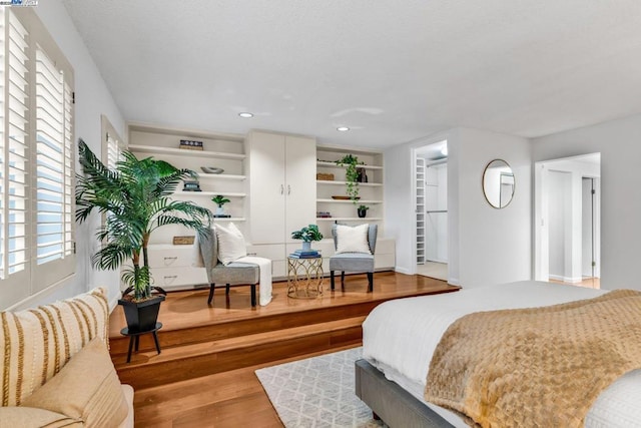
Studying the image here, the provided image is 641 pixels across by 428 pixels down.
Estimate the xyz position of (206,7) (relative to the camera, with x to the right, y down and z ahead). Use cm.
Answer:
(-67, -122, 187)

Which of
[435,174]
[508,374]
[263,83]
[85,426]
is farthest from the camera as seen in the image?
[435,174]

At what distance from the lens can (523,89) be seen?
3.03 m

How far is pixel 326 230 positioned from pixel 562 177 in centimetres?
416

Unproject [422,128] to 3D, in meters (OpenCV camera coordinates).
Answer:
(1.41, -1.18, 4.38)

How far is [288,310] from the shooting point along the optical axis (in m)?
3.13

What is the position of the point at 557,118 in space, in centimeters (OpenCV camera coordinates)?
(293, -118, 390)

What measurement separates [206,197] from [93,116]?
226 centimetres

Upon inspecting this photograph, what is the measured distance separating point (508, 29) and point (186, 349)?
10.9 ft

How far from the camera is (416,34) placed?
2.12 metres

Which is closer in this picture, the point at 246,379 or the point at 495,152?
the point at 246,379

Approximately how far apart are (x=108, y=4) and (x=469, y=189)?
423cm

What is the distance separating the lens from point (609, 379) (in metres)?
0.92

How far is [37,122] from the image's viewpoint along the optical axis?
4.96ft

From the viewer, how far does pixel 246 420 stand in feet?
6.26

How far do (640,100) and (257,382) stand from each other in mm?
4610

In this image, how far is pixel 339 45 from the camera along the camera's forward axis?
88.8 inches

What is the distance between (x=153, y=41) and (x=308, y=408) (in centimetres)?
268

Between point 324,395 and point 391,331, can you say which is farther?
point 324,395

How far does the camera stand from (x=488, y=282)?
450cm

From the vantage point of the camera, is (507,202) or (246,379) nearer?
(246,379)

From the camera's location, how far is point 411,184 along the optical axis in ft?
16.7

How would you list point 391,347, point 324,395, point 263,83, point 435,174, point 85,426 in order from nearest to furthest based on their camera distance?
point 85,426 → point 391,347 → point 324,395 → point 263,83 → point 435,174
